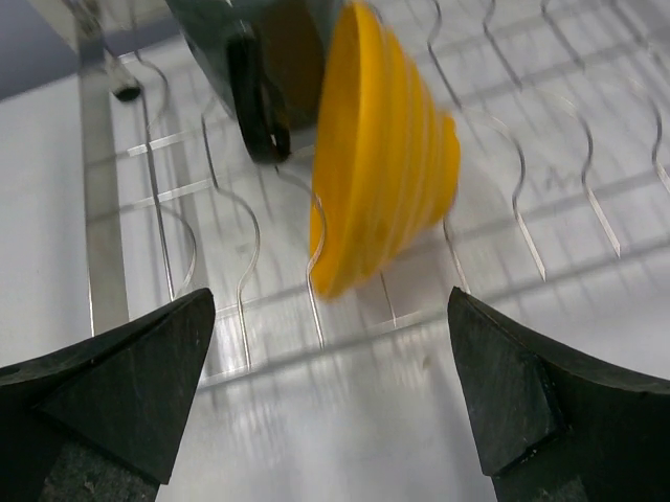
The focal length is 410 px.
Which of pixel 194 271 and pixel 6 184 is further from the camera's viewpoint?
pixel 6 184

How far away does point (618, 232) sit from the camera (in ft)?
0.829

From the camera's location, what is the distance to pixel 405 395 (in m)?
0.236

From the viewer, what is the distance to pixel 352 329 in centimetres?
25.3

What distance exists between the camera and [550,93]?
0.295 m

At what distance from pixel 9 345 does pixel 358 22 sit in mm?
310

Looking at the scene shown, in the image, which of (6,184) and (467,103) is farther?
(6,184)

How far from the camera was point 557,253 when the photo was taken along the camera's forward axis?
25.4 centimetres

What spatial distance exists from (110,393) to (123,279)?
163 mm

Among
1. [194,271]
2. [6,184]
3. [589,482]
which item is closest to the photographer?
[589,482]

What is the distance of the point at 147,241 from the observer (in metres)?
0.296

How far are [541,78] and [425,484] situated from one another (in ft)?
0.931

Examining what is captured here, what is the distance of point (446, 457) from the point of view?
0.222 metres

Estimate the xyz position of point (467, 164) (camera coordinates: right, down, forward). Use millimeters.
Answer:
(86, -58, 284)

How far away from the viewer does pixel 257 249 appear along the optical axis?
280 millimetres

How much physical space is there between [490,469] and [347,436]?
0.141 m

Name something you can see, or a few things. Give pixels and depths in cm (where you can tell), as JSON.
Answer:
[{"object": "yellow bowl", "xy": [388, 157]}, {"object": "dark mug", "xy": [216, 37], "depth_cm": 18.0}]

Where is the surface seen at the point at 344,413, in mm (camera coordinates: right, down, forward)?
(1, 95, 237)
